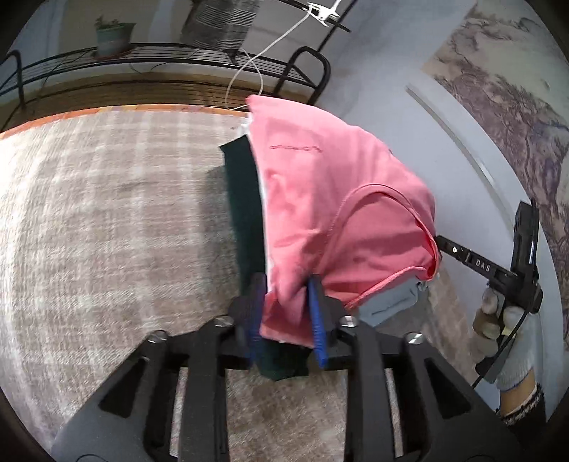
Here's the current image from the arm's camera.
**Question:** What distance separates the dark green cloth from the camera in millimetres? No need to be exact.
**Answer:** Close to 169 millimeters.

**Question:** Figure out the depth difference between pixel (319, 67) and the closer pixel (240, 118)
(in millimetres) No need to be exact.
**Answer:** 840 millimeters.

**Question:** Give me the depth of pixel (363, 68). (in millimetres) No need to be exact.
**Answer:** 928 millimeters.

